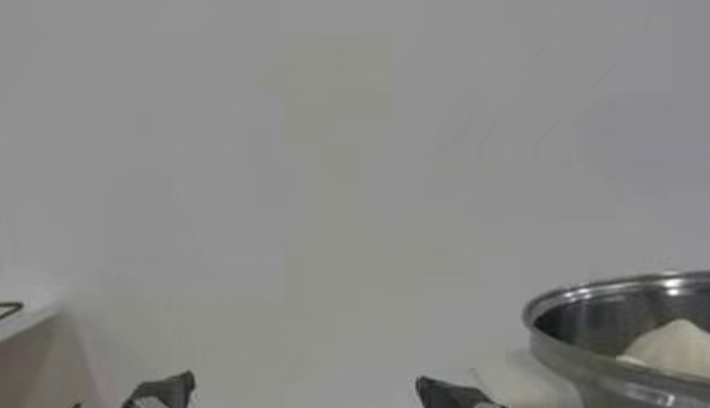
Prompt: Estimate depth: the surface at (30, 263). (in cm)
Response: 67.7

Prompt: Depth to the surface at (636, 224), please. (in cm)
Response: 69.7

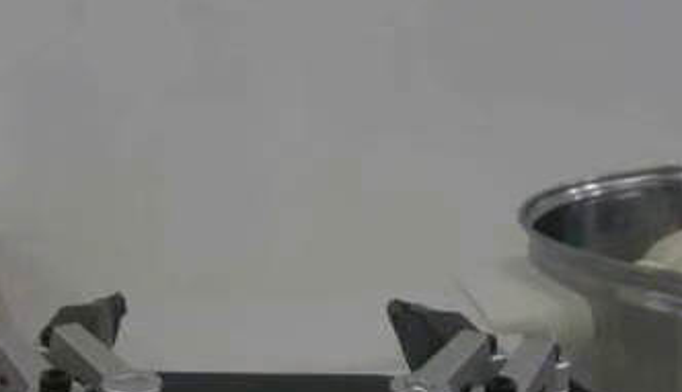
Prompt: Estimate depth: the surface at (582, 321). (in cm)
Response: 33.2

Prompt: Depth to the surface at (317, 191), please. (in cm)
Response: 69.2

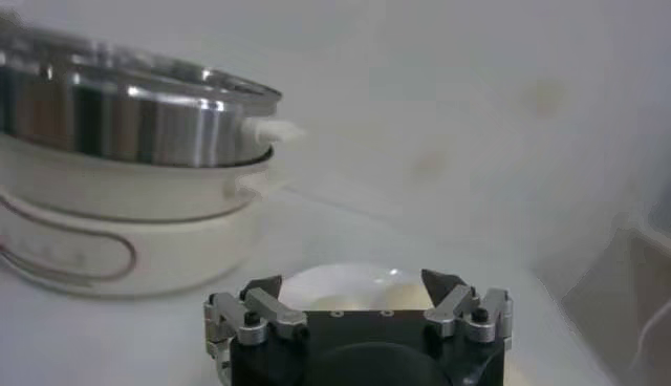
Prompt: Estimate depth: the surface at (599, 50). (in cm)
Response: 58.7

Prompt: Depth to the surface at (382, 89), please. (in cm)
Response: 67.4

